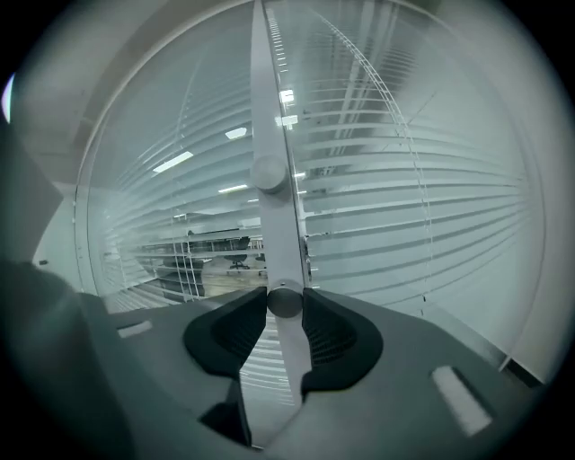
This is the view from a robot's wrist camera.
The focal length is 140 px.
Please report the distance between the lens and the small round knob near (286, 302). [cm] Just the number.
Answer:
10.7
what depth is the upright frame post near (269, 108) at
[cm] Just the number.
Answer:
11.8
Would the surface at (226, 164) be more than 7cm from the camera in this shot? Write 1 for yes and 0 for no.
Answer:
1
What distance separates the surface at (193, 170) from the camera? [cm] Just the number.
Answer:
16.3
In this photo, does the surface at (263, 149) lie less than 5.5cm from the point the shot was taken from? Write 1 for yes and 0 for no.
Answer:
0
